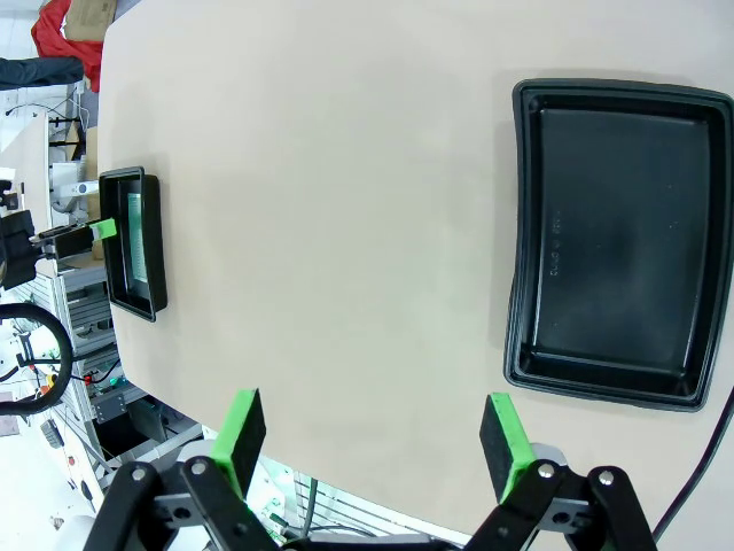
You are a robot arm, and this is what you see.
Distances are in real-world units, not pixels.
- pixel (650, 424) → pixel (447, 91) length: 28 cm
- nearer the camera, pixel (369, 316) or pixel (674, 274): Pixel (674, 274)
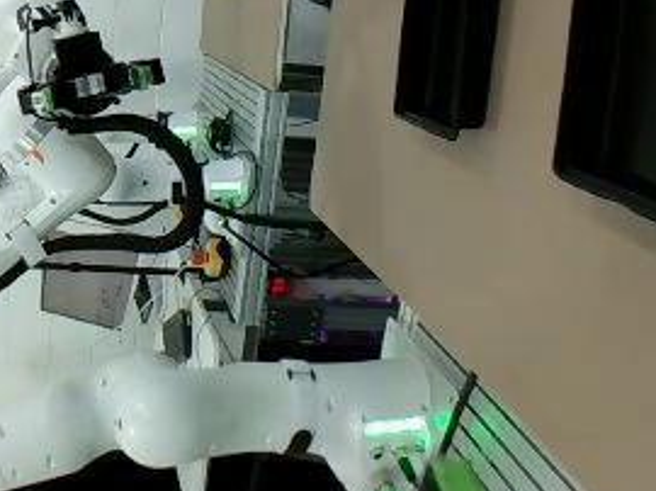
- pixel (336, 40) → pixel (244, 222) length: 108 cm
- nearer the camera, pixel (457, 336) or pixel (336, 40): Pixel (457, 336)
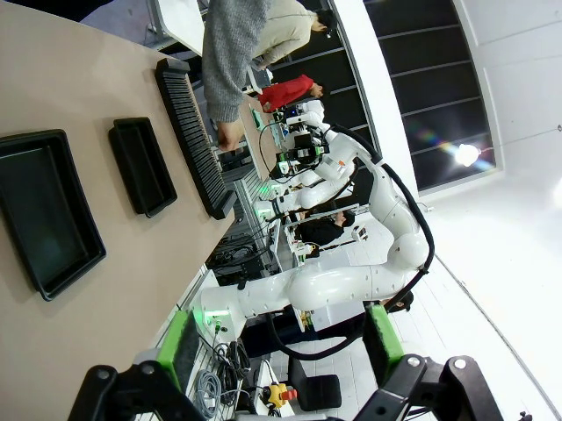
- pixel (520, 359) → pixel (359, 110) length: 426 cm
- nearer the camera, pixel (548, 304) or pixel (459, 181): Pixel (548, 304)
